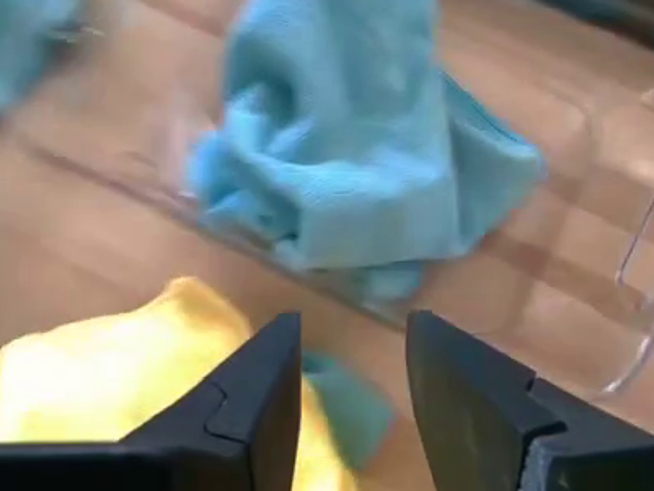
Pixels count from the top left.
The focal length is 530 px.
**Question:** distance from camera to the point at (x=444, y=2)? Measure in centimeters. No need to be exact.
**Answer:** approx. 30 cm

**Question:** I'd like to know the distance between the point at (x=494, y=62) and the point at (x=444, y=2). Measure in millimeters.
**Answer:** approx. 46 mm

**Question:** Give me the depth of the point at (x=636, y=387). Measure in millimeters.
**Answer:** approx. 276 mm

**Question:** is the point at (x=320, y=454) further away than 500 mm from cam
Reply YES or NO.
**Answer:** NO

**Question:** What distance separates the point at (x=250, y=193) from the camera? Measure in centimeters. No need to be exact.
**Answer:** approx. 25 cm

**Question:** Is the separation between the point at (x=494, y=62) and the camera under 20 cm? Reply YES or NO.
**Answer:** NO

